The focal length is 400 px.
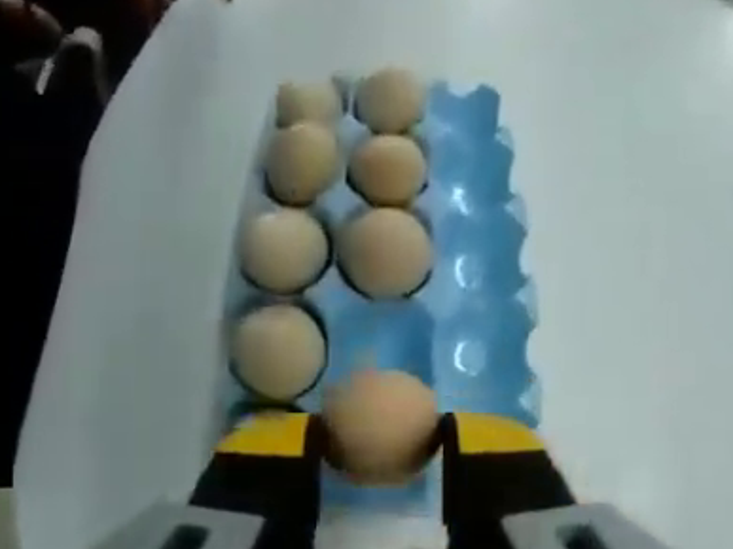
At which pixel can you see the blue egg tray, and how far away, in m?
(478, 258), 0.198 m

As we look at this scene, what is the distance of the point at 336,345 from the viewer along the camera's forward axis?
0.574ft

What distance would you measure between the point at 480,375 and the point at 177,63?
336mm

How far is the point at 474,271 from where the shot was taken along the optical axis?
0.195 m

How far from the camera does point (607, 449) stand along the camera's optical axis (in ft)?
0.586

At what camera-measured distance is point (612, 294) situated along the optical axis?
0.209 m

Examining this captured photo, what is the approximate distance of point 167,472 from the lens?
181 mm

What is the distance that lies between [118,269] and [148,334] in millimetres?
51

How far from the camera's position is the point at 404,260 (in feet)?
0.545

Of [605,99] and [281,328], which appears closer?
[281,328]

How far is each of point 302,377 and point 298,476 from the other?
0.084 meters

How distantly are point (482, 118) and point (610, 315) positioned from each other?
0.146m

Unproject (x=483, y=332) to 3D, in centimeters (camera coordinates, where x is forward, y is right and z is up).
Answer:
(18.5, 5.6, -2.9)

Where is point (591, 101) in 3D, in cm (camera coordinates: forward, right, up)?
(26.1, 18.2, 13.5)

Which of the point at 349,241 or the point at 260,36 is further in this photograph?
the point at 260,36

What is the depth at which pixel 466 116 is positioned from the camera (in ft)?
0.770

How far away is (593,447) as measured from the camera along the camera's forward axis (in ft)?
0.589

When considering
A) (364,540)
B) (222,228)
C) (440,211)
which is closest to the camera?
(364,540)
